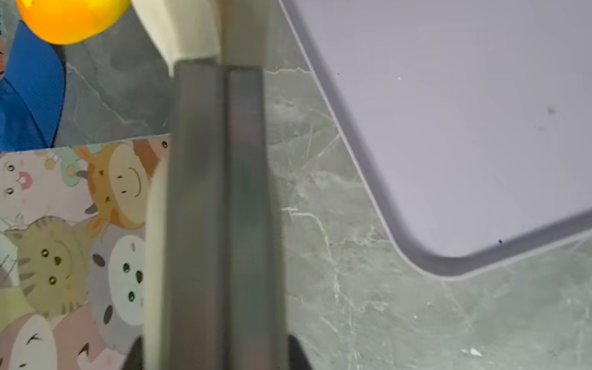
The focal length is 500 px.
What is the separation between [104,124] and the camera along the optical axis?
1.850ft

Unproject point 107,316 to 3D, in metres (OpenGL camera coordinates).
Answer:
(-0.116, -0.074, -0.309)

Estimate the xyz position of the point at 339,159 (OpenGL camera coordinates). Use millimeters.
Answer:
(30, 20, -385)

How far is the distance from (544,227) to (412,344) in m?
0.115

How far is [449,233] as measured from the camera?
13.56 inches

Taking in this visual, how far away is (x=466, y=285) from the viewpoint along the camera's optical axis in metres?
0.347

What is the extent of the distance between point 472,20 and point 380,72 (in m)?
0.065

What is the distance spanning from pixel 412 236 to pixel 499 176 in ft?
0.219

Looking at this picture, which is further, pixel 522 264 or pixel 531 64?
pixel 522 264

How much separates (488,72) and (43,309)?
28.8 cm

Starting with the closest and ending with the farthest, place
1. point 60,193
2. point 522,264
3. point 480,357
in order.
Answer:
1. point 60,193
2. point 522,264
3. point 480,357

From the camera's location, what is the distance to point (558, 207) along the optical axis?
1.011ft

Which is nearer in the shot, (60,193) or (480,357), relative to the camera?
(60,193)

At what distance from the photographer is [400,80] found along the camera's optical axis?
1.133 ft

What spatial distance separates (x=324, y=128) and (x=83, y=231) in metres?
0.188

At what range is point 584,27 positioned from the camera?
11.20 inches

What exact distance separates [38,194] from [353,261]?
0.224 m

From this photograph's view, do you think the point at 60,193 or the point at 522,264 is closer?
the point at 60,193

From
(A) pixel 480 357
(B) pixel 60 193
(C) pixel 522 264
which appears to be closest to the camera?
(B) pixel 60 193

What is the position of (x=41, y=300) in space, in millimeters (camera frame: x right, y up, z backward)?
(-142, -60, -275)

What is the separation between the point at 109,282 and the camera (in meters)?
0.313

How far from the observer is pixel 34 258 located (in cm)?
27.5

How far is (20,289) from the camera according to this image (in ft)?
0.873
